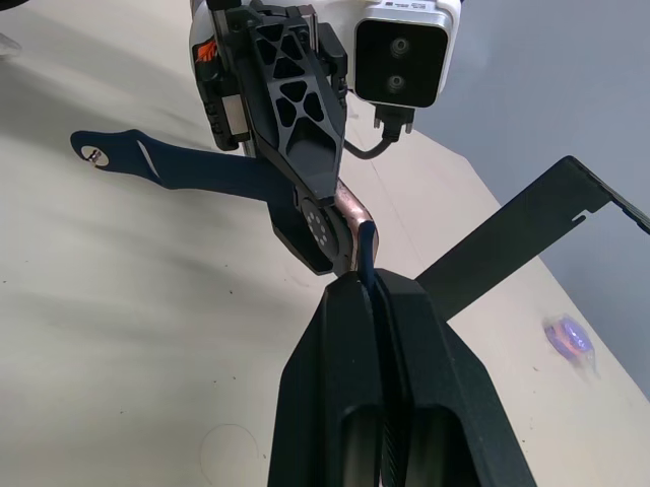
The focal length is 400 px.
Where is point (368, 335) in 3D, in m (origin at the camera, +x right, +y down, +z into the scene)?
(0.007, 0.016, 0.067)

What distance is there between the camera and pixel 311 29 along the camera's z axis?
15.2 centimetres

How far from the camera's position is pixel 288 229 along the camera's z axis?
0.168 meters

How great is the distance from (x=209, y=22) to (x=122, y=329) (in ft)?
0.451

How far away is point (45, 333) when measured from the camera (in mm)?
163

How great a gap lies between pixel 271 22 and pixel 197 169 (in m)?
0.057

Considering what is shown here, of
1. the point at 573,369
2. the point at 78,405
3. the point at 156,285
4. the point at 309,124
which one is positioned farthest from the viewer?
the point at 573,369

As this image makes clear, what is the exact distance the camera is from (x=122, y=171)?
0.495ft

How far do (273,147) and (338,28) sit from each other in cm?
8.5

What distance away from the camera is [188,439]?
0.550ft

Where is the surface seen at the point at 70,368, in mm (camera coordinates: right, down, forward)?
(-103, 52, 160)

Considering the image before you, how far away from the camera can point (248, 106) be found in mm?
129

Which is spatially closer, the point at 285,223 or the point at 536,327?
the point at 285,223

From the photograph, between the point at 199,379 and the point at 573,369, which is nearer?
the point at 199,379

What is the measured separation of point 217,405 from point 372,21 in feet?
0.600

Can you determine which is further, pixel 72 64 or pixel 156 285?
pixel 72 64

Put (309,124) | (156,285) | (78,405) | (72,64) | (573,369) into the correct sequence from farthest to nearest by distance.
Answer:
(573,369)
(72,64)
(156,285)
(78,405)
(309,124)

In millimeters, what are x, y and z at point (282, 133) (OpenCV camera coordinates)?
(-12, -32, 118)

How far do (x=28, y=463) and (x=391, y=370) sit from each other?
0.143 m

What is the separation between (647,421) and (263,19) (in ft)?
2.156

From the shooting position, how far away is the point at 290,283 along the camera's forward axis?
0.889ft

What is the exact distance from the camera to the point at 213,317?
8.55 inches

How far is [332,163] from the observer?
4.66 inches
